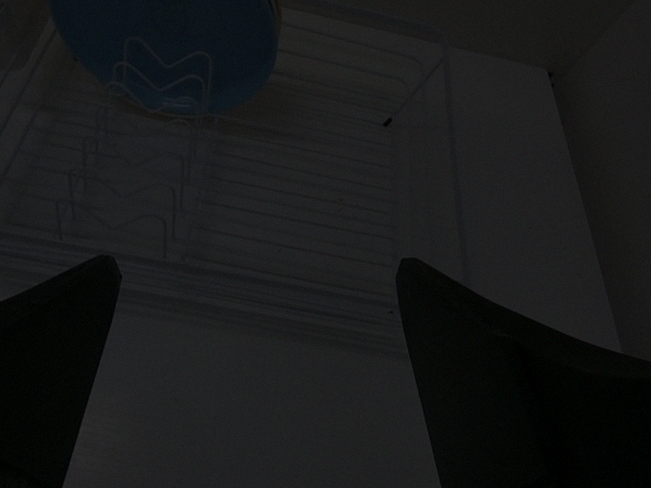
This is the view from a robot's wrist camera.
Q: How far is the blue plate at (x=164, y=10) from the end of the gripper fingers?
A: 346 mm
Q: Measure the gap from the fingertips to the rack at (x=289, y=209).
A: 339 mm
